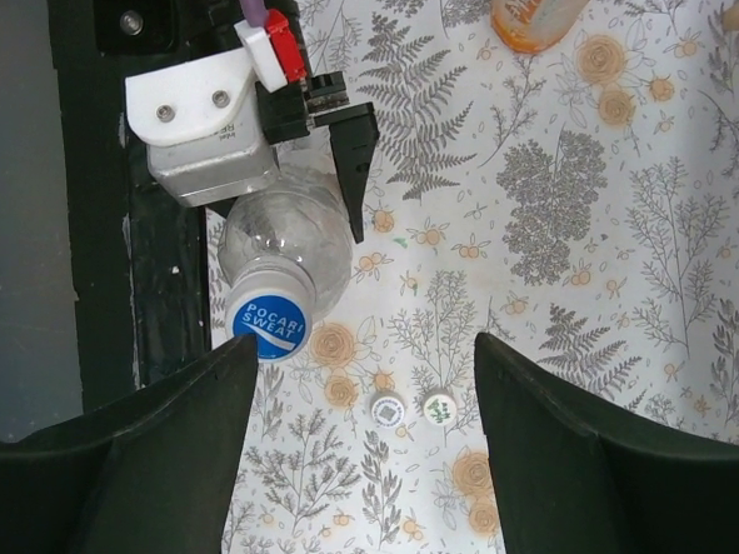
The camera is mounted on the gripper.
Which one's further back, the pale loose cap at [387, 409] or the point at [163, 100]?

pale loose cap at [387, 409]

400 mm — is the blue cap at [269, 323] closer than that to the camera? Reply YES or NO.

YES

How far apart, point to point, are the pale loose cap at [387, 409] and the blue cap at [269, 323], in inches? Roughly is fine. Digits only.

11

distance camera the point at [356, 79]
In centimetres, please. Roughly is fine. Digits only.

41

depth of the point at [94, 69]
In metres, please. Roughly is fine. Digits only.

0.43

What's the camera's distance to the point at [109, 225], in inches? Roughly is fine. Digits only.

17

